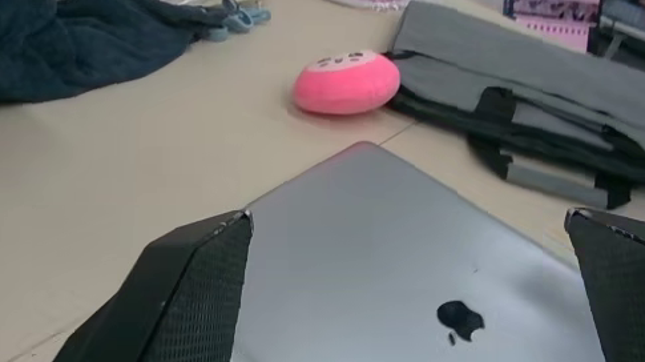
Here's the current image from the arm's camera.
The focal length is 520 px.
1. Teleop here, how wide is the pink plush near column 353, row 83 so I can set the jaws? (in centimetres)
Roughly 5.5cm.
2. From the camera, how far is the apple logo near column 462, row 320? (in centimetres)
It's roughly 32.6cm from the lens.
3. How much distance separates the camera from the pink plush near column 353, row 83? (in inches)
Roughly 18.7in from the viewpoint.
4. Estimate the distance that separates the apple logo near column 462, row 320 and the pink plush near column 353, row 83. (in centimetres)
Just about 24.2cm.
